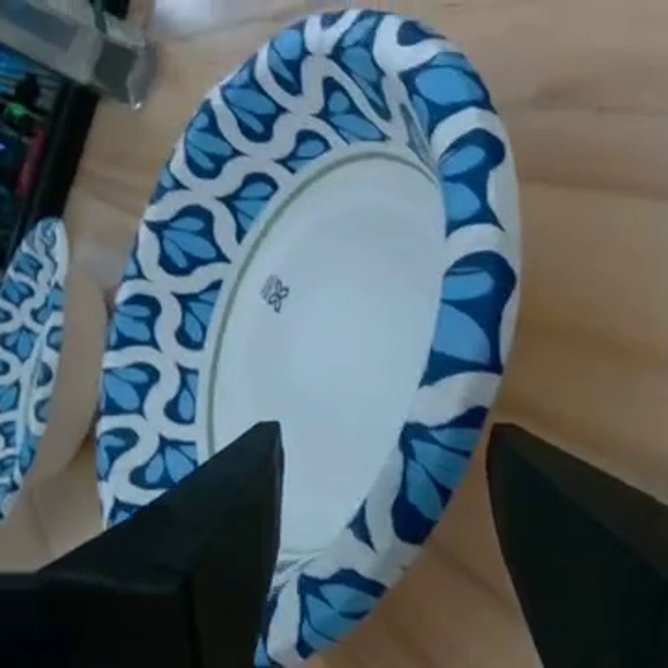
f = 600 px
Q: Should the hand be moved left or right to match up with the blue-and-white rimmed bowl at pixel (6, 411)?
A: Left
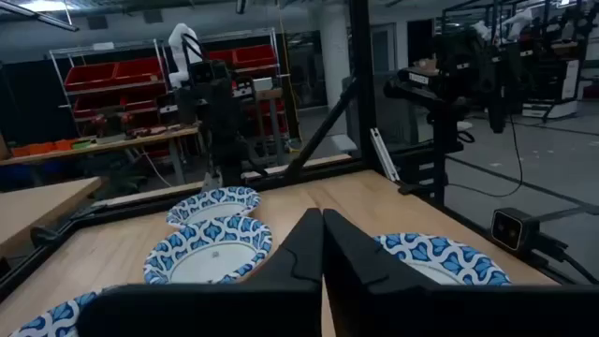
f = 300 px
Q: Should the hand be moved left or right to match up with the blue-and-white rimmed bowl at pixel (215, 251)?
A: Left
